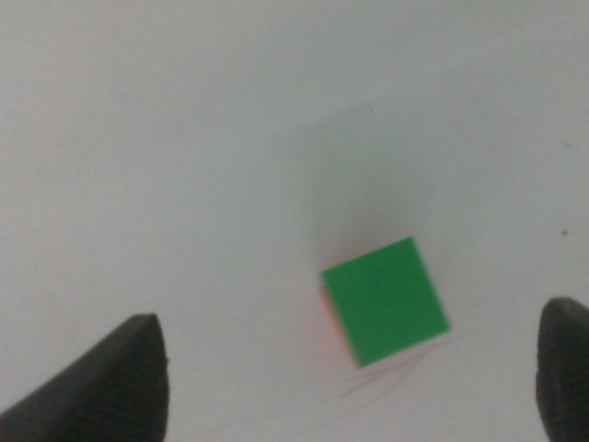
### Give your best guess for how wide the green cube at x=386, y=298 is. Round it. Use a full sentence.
In reality, the green cube at x=386, y=298 is 5 centimeters wide.

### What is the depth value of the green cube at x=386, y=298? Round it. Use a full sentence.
The estimated depth of the green cube at x=386, y=298 from the camera is 29 centimeters.

